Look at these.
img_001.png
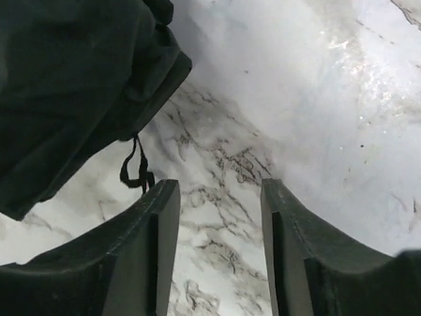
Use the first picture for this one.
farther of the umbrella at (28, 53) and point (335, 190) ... Point (335, 190)
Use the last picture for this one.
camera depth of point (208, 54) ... 7.3 in
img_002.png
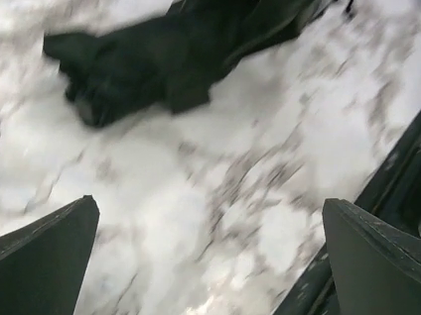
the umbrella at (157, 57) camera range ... 9.3 in
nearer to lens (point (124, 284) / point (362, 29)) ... Point (124, 284)
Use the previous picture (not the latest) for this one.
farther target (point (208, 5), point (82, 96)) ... Point (208, 5)
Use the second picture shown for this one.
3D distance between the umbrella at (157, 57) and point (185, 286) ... 5.5 in
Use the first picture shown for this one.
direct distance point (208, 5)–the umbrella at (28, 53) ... 3.8 in
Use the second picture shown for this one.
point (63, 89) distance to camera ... 10.3 in
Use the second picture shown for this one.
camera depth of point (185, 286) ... 9.4 in
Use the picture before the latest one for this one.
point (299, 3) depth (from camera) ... 6.6 in
